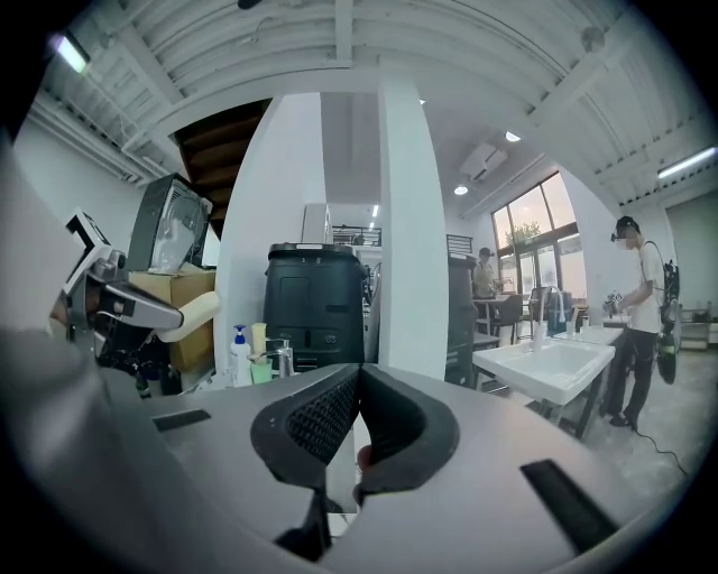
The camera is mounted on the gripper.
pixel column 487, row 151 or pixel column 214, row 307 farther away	pixel column 487, row 151
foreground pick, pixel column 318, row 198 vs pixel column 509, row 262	pixel column 318, row 198
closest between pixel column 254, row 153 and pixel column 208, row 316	pixel column 208, row 316
